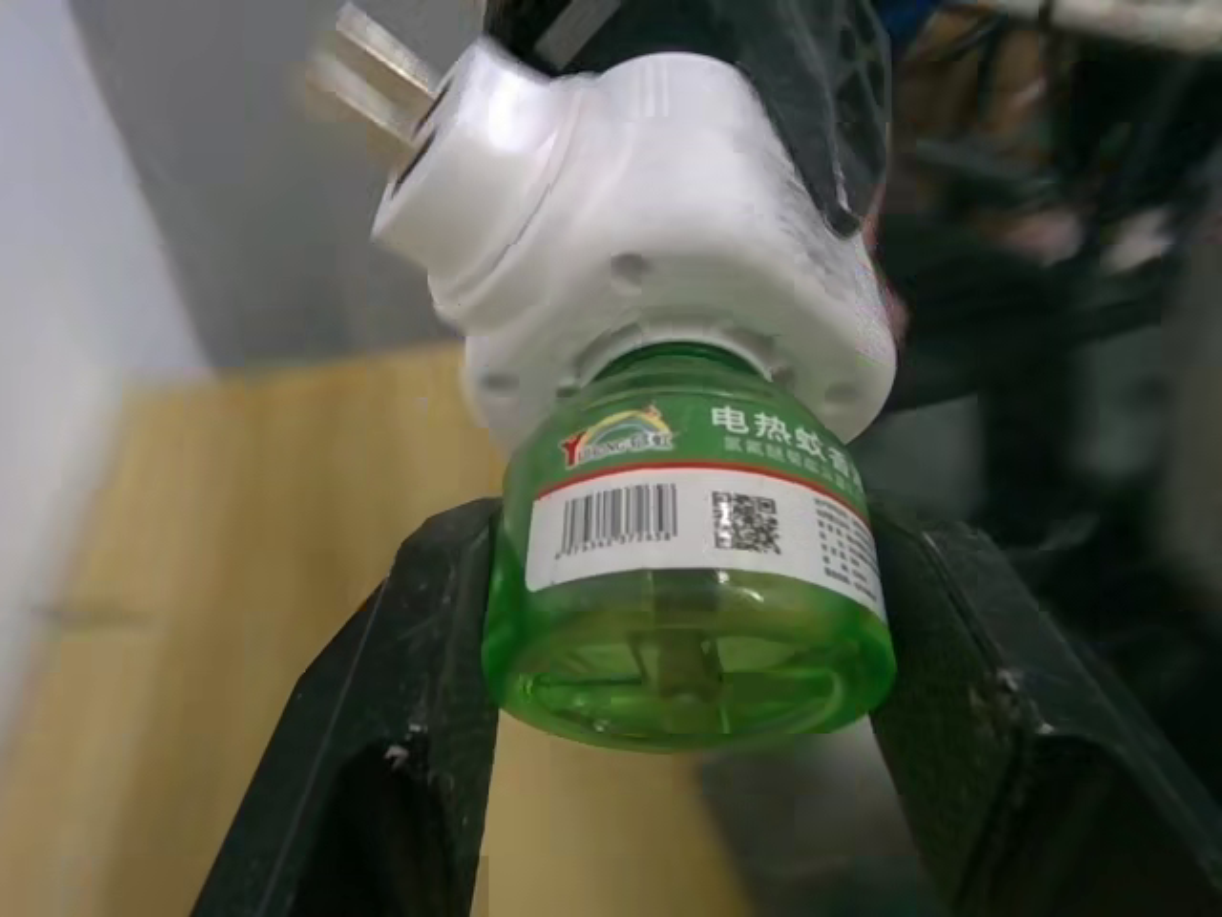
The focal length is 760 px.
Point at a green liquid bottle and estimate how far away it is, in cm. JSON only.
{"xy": [686, 574], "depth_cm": 6.2}
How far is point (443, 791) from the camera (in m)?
0.06
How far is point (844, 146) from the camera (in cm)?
9.4
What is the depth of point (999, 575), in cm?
6.9
